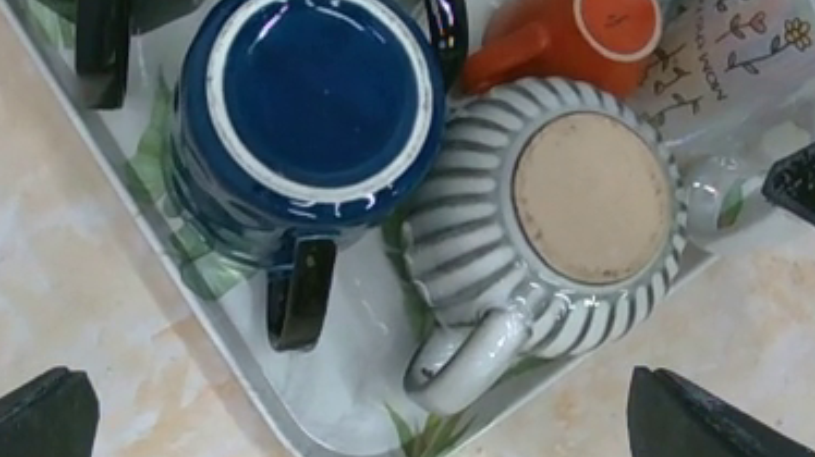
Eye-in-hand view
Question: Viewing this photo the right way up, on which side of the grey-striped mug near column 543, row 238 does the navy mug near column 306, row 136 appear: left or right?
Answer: left

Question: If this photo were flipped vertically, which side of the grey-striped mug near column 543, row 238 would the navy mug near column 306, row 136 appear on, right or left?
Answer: left

